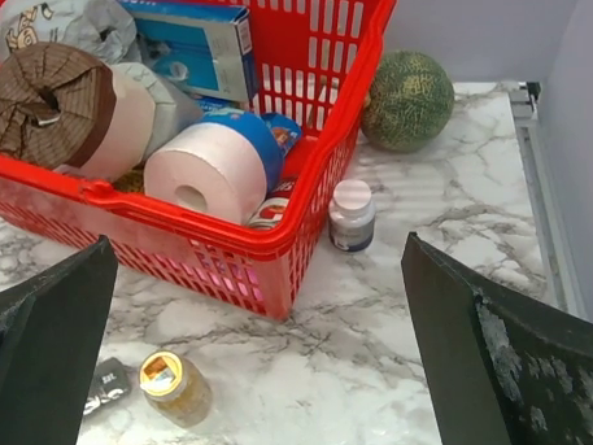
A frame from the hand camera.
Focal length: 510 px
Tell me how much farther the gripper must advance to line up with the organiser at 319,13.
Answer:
15.8 inches
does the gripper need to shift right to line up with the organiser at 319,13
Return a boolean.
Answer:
True
